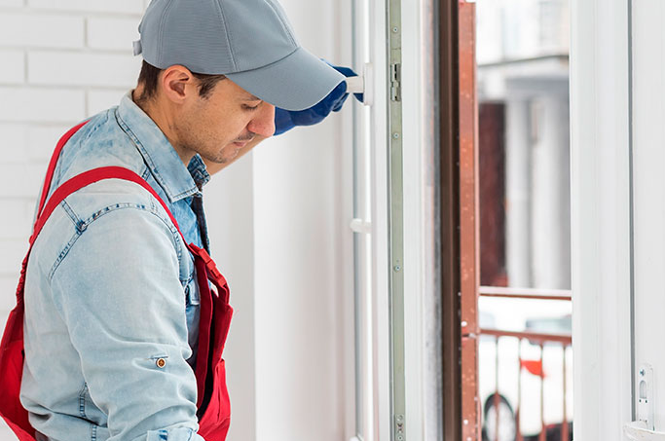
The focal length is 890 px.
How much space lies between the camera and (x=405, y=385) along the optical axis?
143cm

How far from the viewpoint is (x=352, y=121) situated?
6.77 feet

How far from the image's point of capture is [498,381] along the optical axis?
192 inches

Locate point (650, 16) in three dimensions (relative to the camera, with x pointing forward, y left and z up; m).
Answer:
(1.38, -0.50, 0.32)

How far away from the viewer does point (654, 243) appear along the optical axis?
4.48 ft

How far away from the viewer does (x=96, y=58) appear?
2383 mm

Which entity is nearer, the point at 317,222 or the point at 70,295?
the point at 70,295

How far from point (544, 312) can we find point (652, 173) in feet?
15.1

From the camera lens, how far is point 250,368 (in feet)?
6.59

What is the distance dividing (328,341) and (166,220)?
0.90 metres

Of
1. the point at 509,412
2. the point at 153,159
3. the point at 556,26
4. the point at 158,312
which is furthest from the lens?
the point at 556,26

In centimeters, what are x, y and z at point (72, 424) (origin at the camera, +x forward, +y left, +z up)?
(135, 38, -30)

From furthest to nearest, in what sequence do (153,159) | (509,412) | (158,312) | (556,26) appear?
(556,26) → (509,412) → (153,159) → (158,312)

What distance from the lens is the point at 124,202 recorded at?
4.03 ft

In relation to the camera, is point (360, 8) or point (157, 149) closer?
point (157, 149)

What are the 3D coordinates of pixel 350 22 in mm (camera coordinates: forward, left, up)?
(2107, -46, 456)

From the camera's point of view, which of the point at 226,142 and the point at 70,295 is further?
the point at 226,142

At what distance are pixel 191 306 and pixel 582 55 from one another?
2.41 feet

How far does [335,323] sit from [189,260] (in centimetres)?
82

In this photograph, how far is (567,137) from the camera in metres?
7.26

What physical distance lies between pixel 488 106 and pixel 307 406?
18.5ft

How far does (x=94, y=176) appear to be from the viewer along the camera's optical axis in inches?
50.6

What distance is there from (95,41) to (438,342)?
46.0 inches
